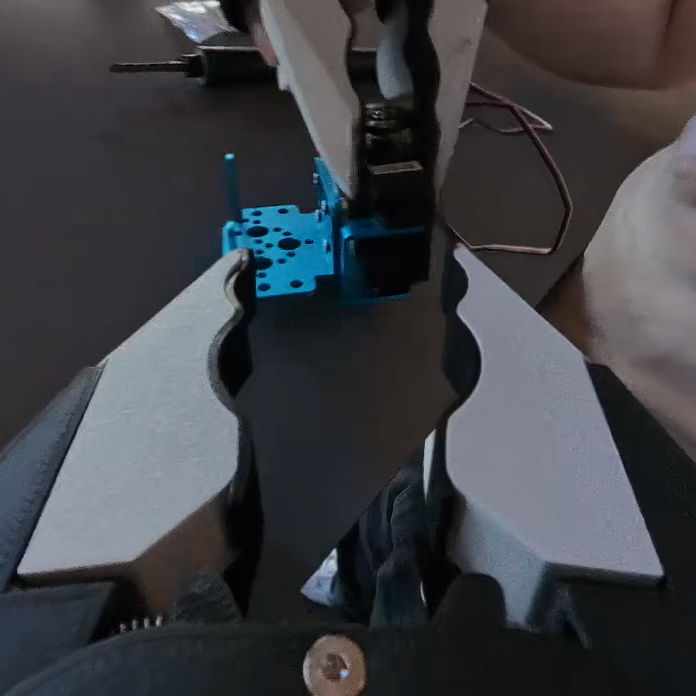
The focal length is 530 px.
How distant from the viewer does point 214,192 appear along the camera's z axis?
0.205 m

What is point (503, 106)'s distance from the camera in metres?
0.335

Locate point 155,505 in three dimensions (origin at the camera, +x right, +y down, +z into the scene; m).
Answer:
(-0.025, 0.020, 0.072)

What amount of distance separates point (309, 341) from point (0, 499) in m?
0.115

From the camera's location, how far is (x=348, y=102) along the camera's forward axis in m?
0.151

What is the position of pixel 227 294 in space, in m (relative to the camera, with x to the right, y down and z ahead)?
(-0.025, -0.012, 0.112)

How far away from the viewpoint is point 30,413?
5.49 inches

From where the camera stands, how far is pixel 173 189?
0.198 meters

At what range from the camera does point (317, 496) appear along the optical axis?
15.3 centimetres

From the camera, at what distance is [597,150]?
34.4 cm

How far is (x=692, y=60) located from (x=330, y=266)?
307 millimetres

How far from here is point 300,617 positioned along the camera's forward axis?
13.6cm

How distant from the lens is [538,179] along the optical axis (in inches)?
11.64

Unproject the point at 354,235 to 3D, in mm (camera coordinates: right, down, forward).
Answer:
(2, -35, 155)
